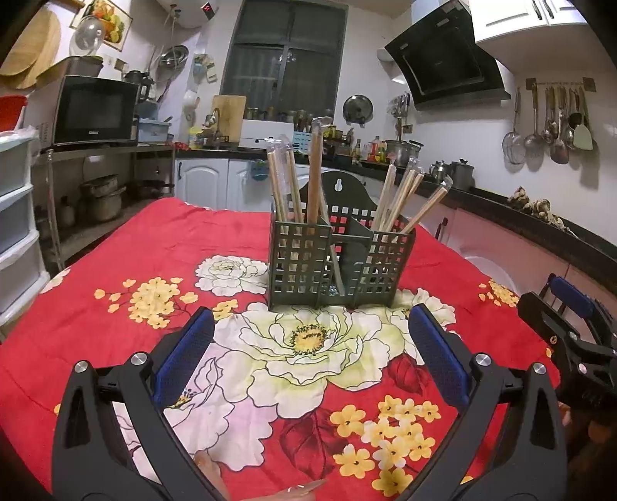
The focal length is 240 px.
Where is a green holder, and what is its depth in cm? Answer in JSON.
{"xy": [371, 258], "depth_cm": 28.0}
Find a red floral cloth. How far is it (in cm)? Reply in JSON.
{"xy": [487, 326], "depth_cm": 26.2}
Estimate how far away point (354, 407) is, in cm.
15.7
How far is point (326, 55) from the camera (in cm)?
187.3
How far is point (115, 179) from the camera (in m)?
0.834
